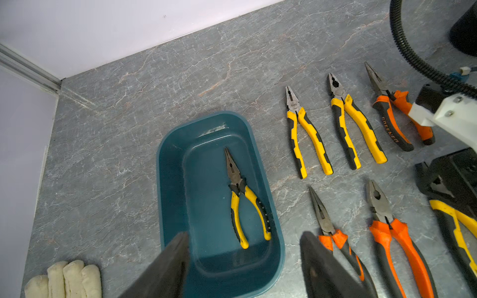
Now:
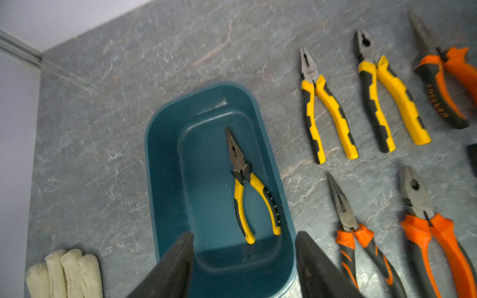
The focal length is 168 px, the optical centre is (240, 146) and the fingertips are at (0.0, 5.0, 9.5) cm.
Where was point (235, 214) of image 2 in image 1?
[231, 222]
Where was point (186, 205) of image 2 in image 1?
[188, 216]
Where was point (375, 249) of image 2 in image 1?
[349, 250]
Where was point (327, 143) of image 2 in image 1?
[308, 161]
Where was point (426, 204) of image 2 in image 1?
[386, 211]
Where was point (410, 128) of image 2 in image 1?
[372, 150]
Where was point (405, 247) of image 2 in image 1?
[374, 248]
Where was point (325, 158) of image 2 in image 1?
[307, 173]
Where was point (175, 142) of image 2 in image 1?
[180, 159]
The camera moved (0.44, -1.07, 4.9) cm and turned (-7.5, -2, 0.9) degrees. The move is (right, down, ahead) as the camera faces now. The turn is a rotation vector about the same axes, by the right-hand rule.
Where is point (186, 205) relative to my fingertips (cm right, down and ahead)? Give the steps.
In image 1: (188, 216)
Lens distortion: small, but non-square pixels can throw off triangulation
Depth by eye ≈ 26.6 cm
Right of the camera ≈ -8.6 cm
Down from the camera ≈ 8.8 cm
Offset = (right, down, depth) − fingertips = (-8.6, 8.8, 26.6) − (0.0, 5.0, 9.5) = (-8.6, 3.8, 17.1) cm
Between the fingers? no
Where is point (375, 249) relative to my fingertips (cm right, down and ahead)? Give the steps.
In image 1: (349, 250)
Lens distortion: small
Without the rotation = (349, 250) rotated by (7.5, 2, -0.9) degrees = (351, 222)
Shift in y = 222 − 249 = -27 px
Pixels from centre = 222 − 146 = 76 px
Depth = (focal length × move down − pixels from centre × move ahead) / shift = (168 × (-1.07) − 76 × 4.9) / (-27) = (-179.76 − 372.4) / (-27) = -552.16 / (-27) = 20.5 cm
Right of the camera ≈ 16.6 cm
Down from the camera ≈ 11.9 cm
Offset = (right, down, depth) − fingertips = (16.6, 11.9, 20.5) − (0.0, 5.0, 9.5) = (16.6, 6.9, 11.0) cm
Between the fingers? no
